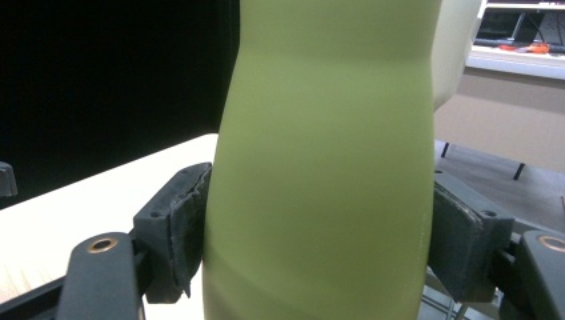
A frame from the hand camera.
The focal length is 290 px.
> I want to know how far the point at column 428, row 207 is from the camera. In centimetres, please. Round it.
approx. 7 centimetres
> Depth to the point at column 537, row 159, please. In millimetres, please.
approx. 1185 millimetres
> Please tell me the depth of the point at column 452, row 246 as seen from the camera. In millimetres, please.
approx. 75 millimetres
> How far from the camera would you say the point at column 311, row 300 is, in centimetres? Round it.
approx. 7 centimetres
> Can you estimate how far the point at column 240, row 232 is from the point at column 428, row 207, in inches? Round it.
approx. 2 inches
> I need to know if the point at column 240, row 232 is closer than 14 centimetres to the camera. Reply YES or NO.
YES
